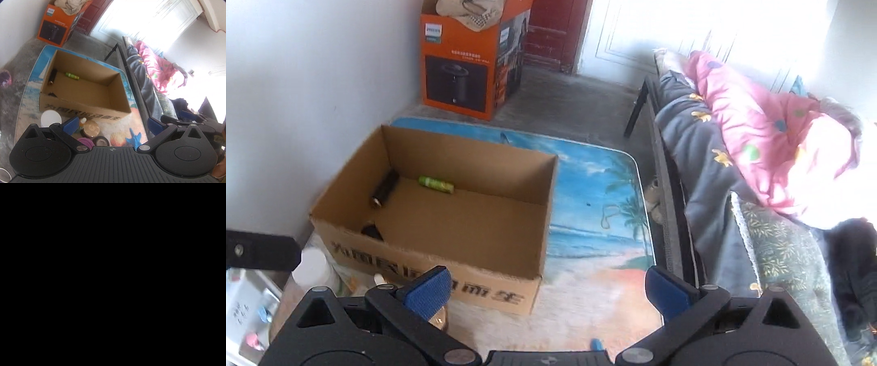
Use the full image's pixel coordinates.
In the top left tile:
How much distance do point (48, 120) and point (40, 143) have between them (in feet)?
0.62

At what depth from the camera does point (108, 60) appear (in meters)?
1.71

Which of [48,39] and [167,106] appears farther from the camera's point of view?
[48,39]

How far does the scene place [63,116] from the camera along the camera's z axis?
0.33 meters

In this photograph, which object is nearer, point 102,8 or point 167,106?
point 167,106

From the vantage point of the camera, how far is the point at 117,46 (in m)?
1.46

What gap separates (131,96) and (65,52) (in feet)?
1.51

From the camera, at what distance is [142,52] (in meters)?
1.05

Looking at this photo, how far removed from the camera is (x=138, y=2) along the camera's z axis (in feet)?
4.46

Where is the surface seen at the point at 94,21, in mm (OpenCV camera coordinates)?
(-339, -1303, 1607)

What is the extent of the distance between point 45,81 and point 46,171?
325 millimetres

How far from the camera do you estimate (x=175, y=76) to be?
809mm

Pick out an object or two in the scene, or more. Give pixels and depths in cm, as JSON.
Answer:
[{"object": "cardboard box", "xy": [79, 108], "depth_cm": 29.0}]

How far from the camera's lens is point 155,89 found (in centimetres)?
75.9

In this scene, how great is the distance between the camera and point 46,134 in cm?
7.7

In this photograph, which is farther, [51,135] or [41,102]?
[41,102]

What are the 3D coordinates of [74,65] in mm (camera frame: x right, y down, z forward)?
(-162, -114, 409)

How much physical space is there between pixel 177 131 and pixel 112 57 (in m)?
1.89
